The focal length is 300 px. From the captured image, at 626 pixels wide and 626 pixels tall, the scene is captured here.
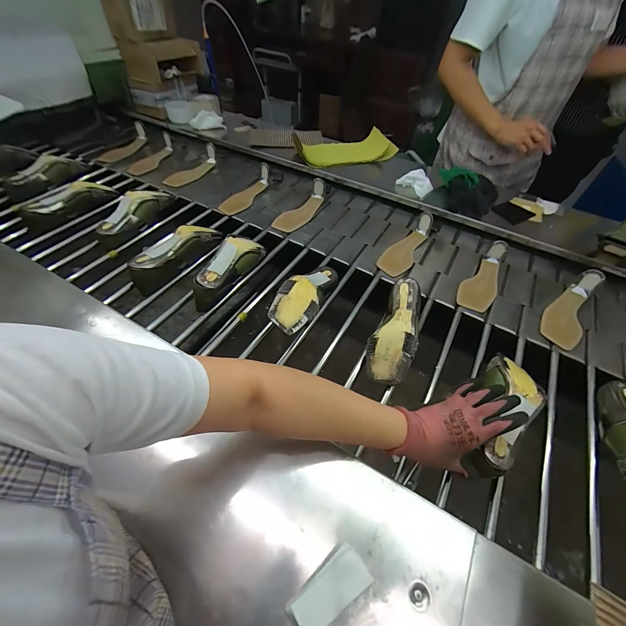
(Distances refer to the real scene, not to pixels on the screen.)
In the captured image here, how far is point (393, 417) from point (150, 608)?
304 mm

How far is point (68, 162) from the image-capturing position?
83.1cm

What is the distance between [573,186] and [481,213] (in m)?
0.887

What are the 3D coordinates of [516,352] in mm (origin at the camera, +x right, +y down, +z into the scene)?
(395, 77, 579)

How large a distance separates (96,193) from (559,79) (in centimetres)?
122.5

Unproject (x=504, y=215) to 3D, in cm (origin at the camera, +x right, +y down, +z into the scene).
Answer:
(54.7, -27.8, 85.3)

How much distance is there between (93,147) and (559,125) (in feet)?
5.049

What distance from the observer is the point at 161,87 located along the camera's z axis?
982 mm

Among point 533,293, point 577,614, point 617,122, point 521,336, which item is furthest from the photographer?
point 617,122

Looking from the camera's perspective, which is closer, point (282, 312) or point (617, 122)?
point (282, 312)

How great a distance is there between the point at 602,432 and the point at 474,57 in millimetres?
918

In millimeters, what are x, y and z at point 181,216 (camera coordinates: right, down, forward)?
(-358, -261, 810)

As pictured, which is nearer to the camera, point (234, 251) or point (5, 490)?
point (5, 490)

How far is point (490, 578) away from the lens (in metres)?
0.341

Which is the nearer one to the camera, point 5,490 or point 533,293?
point 5,490

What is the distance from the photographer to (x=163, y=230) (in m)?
0.767

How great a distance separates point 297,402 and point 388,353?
23.3 centimetres

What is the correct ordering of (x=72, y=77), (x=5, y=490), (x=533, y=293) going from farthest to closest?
(x=72, y=77)
(x=533, y=293)
(x=5, y=490)

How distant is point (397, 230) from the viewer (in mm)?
816

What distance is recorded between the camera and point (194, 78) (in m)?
1.046

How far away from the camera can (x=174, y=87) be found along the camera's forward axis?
1.031m

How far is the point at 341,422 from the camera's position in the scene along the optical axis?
0.368 metres

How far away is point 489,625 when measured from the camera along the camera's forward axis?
0.315 metres
